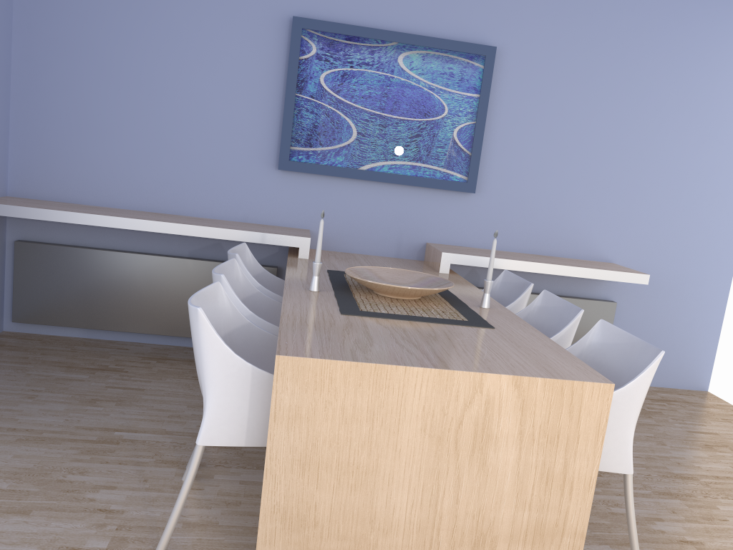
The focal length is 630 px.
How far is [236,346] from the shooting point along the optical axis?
7.72 ft

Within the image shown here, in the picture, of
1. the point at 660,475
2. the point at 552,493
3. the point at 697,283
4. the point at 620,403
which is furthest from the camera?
the point at 697,283

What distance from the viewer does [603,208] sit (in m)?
4.23

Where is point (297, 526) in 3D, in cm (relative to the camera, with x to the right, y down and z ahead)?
(-20, 74, 186)

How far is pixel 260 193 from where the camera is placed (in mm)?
3974

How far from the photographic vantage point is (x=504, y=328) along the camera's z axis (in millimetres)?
2450

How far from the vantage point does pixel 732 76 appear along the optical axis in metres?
4.16

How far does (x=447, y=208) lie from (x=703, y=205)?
1763 mm

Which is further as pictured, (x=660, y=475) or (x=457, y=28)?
(x=457, y=28)

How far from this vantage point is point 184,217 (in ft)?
12.7

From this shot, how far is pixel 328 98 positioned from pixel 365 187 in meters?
0.59

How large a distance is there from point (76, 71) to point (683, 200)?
155 inches

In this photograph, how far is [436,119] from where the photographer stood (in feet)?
12.9

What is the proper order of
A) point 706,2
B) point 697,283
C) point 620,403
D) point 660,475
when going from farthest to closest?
point 697,283 → point 706,2 → point 660,475 → point 620,403

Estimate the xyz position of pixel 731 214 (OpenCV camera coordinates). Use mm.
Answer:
(2492, -412, 4329)

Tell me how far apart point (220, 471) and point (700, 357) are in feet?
11.6

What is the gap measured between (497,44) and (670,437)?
100 inches

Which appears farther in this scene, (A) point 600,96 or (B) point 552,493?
(A) point 600,96

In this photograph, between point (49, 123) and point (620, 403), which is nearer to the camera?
point (620, 403)

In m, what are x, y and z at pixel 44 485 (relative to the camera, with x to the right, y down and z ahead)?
(-1.16, 0.76, 2.29)

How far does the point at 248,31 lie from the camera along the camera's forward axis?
3.80 meters

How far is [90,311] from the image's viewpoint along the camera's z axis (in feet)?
12.8

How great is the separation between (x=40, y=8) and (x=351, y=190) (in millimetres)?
2080
